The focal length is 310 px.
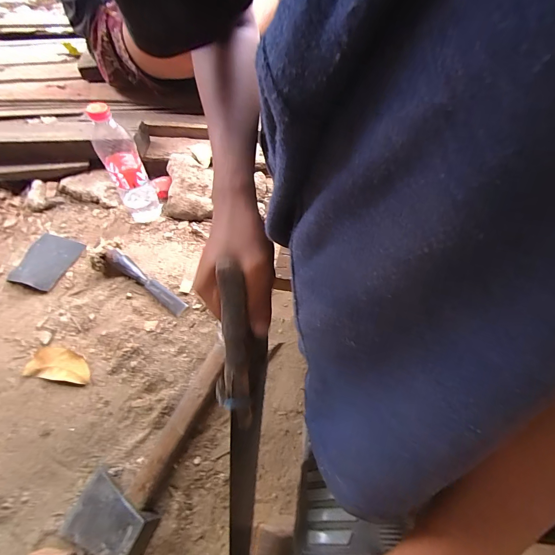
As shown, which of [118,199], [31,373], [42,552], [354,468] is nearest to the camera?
[354,468]

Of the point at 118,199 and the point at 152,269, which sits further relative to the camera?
the point at 118,199

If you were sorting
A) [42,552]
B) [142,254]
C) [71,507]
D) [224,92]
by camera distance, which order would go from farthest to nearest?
[142,254] → [71,507] → [42,552] → [224,92]

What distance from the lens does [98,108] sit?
19.39 inches

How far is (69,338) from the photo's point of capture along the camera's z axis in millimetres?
523

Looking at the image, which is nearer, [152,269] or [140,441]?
[140,441]

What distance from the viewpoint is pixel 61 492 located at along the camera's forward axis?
0.422 metres

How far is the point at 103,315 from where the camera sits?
0.538m

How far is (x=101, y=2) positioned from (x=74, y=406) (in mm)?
842

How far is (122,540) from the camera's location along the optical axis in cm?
36.2

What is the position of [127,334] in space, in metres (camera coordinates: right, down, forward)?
(-0.239, 0.090, 0.513)

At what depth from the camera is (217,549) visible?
378mm

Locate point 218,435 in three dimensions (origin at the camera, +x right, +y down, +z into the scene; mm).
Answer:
(-79, 214, 428)

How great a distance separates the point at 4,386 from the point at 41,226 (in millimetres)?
338

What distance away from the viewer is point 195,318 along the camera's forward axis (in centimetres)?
52.1

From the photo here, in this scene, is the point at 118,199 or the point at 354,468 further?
the point at 118,199

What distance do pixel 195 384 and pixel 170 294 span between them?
173 mm

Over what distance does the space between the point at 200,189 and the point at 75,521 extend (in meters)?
0.547

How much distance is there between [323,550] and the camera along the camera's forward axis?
10.07 inches

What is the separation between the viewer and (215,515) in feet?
1.291

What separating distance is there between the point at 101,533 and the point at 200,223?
0.488 meters

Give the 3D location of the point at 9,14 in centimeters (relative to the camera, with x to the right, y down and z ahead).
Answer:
(-111.1, -109.7, 132.8)

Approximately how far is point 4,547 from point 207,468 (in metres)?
0.249
